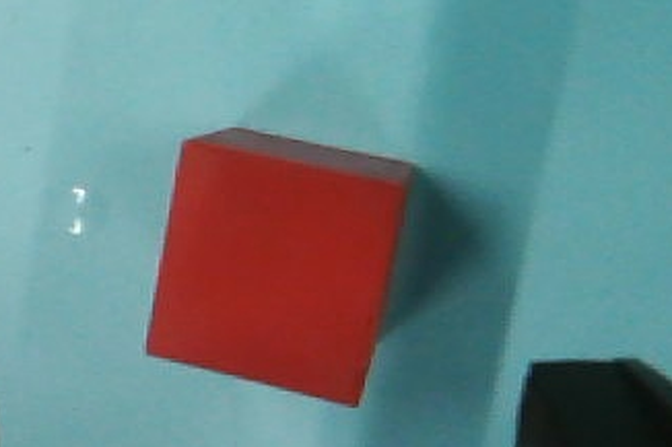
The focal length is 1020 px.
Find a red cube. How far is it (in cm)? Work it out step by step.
Position in the image: (285, 225)
Edges: (165, 240), (389, 285)
Size in the image = √((389 − 165)² + (285 − 240)²) = 228 px
Actual size ≈ 3.4 cm
Depth = focal length × actual size ÷ size in the image = 1020 × 3.4 ÷ 228 = 15.2 cm
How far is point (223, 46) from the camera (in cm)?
19.9
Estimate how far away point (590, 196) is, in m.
0.19
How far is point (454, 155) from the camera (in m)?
0.19
